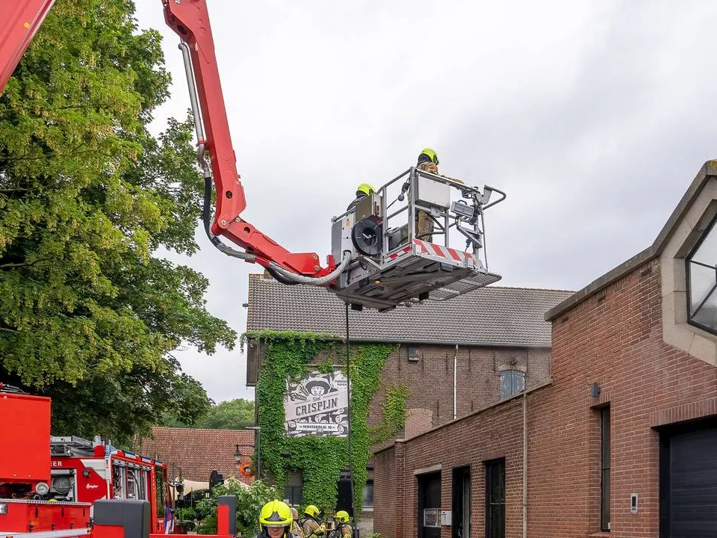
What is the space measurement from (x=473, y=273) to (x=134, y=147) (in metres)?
8.60

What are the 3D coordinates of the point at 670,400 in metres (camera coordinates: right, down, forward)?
(3.78, 1.59, 11.38)

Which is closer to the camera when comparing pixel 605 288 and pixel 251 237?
pixel 251 237

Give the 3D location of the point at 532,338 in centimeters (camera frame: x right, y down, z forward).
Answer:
(740, 298, 3985)

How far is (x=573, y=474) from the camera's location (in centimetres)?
1419

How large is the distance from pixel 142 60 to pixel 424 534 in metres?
14.9

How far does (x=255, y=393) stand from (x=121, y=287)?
44.6 feet

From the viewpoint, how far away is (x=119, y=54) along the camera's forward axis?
20.4 m

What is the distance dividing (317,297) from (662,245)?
2860 cm

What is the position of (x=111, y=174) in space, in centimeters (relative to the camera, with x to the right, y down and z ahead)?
(-459, -176, 1710)

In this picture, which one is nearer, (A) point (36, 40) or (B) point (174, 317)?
(A) point (36, 40)

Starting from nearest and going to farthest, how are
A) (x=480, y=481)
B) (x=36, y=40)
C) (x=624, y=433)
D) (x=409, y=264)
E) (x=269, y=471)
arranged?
(x=409, y=264), (x=624, y=433), (x=36, y=40), (x=480, y=481), (x=269, y=471)

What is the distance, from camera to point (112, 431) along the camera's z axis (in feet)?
83.9

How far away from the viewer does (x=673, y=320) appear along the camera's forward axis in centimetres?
1140

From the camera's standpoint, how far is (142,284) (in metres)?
24.2

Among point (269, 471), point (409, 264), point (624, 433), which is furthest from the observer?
point (269, 471)

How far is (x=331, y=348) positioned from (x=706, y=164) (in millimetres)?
26724

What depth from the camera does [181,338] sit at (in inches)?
1012

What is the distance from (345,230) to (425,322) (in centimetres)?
2872

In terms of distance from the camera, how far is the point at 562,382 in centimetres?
1499

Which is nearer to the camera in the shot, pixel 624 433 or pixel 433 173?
pixel 433 173

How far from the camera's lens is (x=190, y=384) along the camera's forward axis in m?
27.0

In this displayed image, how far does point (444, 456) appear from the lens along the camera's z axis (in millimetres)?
23011
